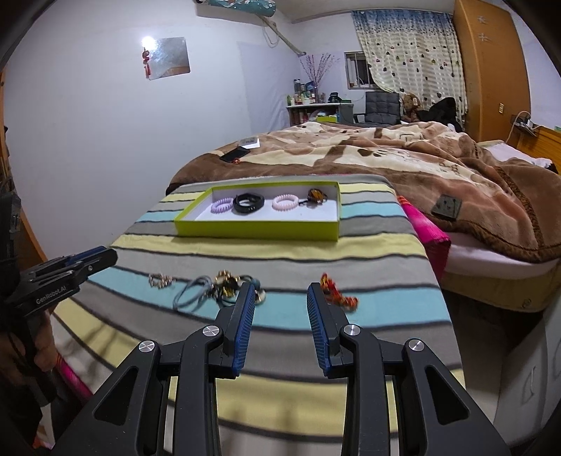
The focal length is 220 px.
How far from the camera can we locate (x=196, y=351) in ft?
0.206

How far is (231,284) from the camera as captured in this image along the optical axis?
9.46 inches

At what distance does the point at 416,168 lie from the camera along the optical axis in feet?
2.181

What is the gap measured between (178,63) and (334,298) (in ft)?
6.600

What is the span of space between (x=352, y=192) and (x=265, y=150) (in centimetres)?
74.7

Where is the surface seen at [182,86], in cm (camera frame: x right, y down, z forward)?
(-81.1, -118.7, 138.2)

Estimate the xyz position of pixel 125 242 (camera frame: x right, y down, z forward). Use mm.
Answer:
(-333, 28, 376)

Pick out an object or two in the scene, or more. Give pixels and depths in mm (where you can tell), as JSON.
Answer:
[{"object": "pink cloth", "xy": [427, 231], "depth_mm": 404}, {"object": "red ornament", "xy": [339, 293], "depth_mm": 209}, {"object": "bead bracelet", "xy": [160, 279]}, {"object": "green box", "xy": [260, 232], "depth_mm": 316}]

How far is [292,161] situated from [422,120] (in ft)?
5.883

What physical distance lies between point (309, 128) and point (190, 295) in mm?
1525

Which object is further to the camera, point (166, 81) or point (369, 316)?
point (166, 81)

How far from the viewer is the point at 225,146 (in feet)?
3.653

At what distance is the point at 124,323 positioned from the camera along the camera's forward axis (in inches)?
7.82

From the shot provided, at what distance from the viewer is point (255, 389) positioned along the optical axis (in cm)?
13.7

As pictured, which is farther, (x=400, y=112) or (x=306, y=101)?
(x=306, y=101)

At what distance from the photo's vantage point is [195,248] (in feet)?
1.063

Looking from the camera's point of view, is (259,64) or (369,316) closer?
(369,316)

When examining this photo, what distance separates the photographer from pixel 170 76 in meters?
1.264
